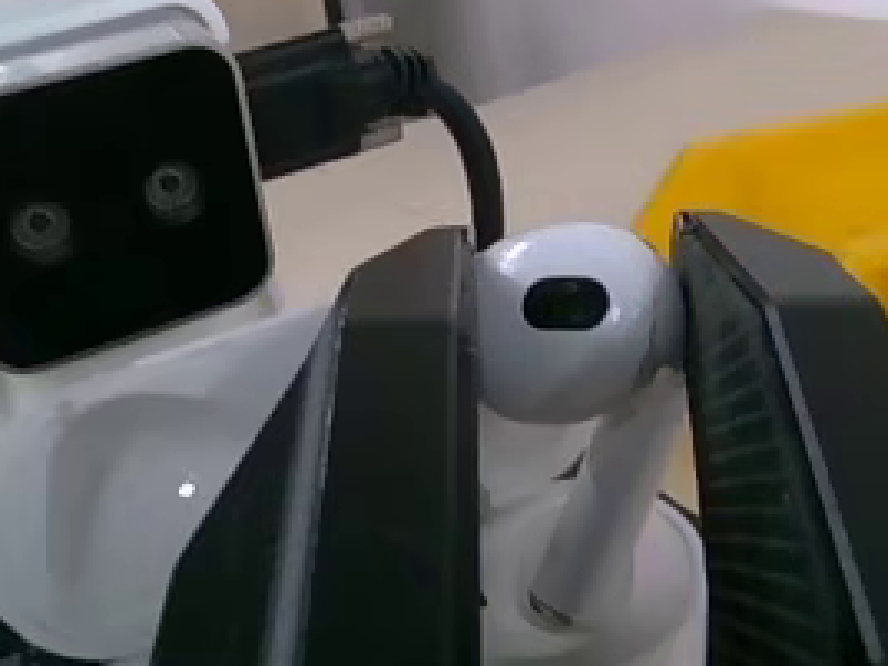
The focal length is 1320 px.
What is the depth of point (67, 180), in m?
0.168
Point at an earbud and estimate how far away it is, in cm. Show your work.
Position in the image: (578, 319)
Endpoints: (578, 223), (578, 422)
Size in the image = 422 - 223 = 199 px
True size ≈ 1.5 cm
Distance from the camera = focal length · true size / size in the image = 1320 · 1.5 / 199 = 9.9 cm
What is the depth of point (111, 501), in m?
0.143
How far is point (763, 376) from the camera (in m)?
0.074
